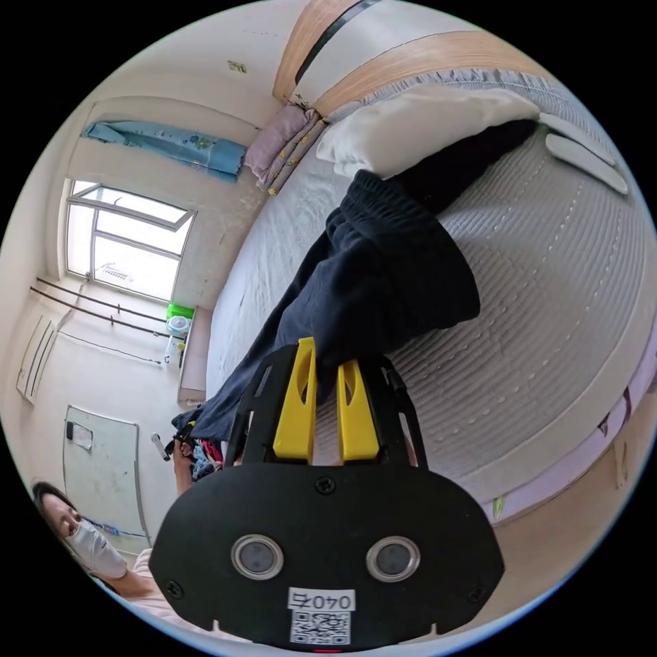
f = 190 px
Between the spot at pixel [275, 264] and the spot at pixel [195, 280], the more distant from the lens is the spot at pixel [195, 280].
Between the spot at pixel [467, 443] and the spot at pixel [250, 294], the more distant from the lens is the spot at pixel [250, 294].
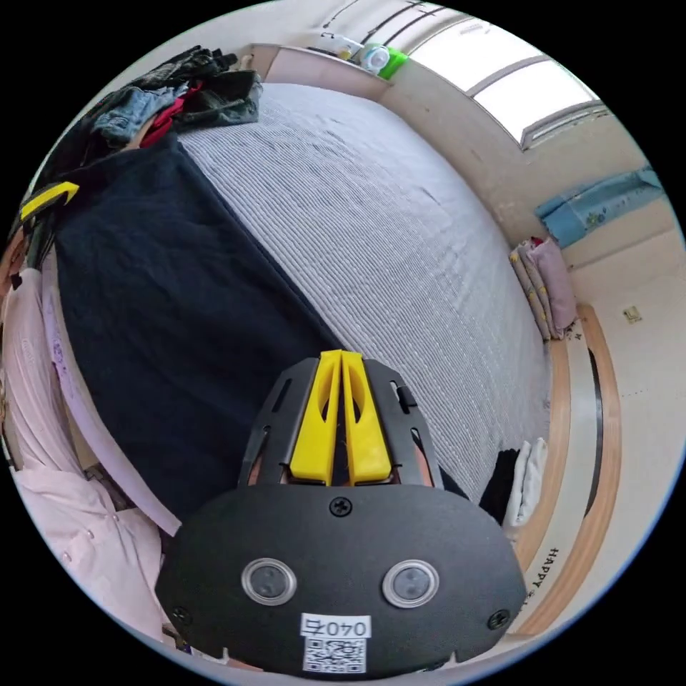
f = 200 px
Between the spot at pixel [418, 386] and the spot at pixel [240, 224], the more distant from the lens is the spot at pixel [418, 386].
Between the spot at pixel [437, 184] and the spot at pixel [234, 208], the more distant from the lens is the spot at pixel [437, 184].
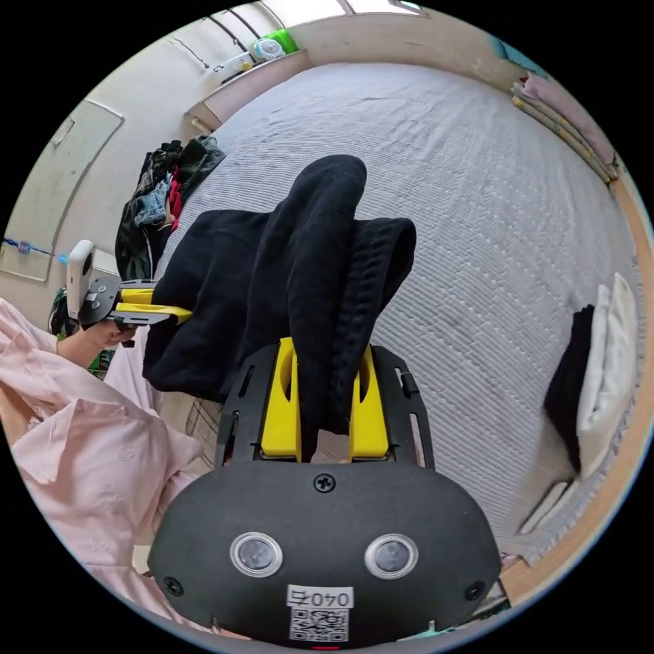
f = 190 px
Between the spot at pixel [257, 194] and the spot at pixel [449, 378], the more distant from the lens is the spot at pixel [257, 194].
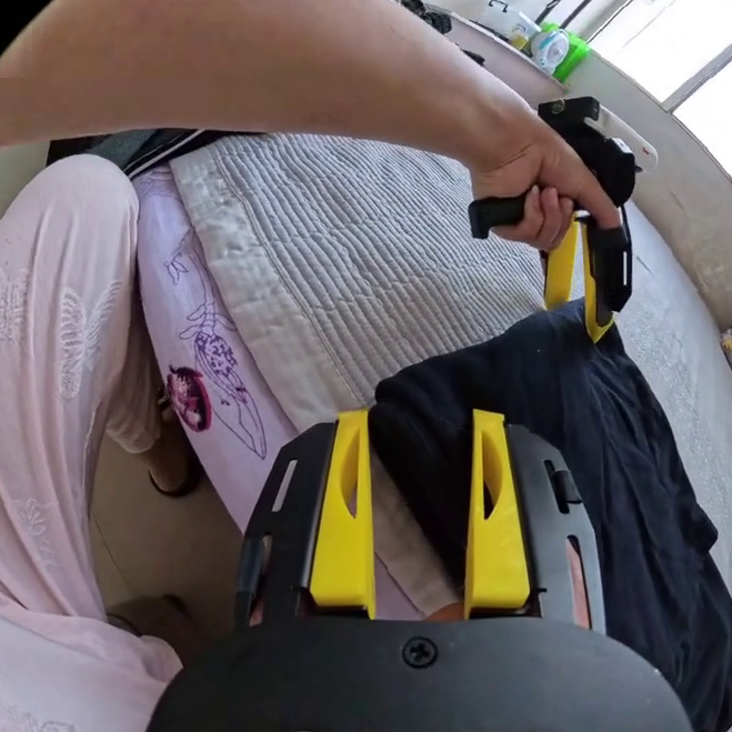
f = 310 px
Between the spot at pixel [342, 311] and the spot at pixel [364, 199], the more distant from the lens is the spot at pixel [364, 199].
